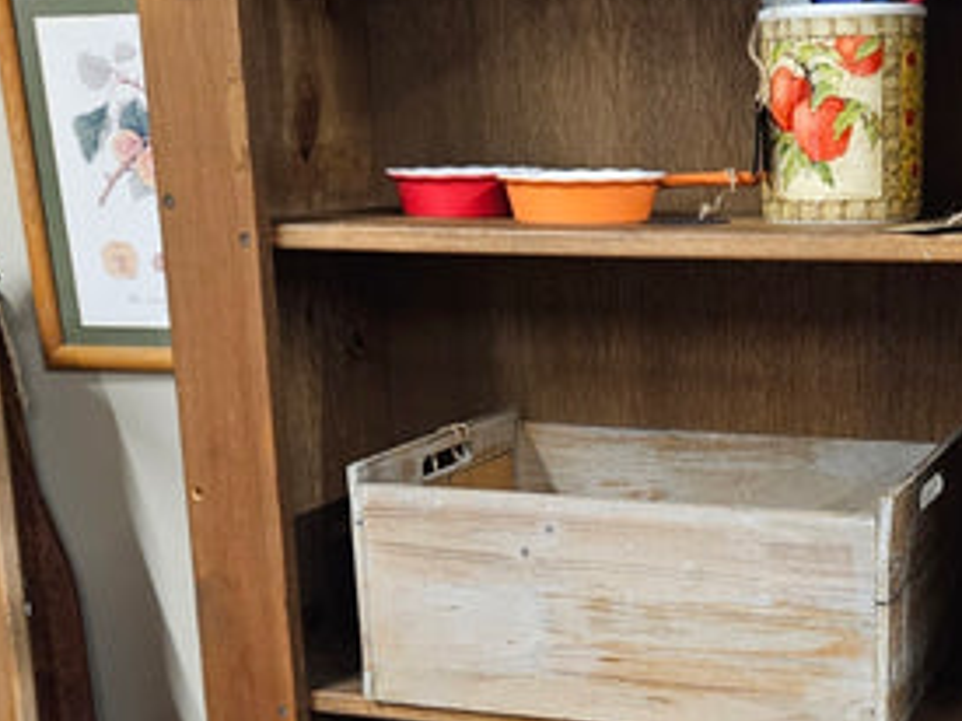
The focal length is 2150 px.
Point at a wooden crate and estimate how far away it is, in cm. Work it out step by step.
Position in the image: (655, 575)
Endpoints: (362, 561), (942, 589)
Span in the image = √((942 - 362)² + (589 - 561)²) = 581 px
Real span ≈ 39.7 cm
Depth = focal length · real span / span in the image = 2150 · 39.7 / 581 = 146.9 cm
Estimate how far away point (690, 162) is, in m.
1.640
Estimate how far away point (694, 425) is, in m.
1.696
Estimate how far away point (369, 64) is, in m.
1.674
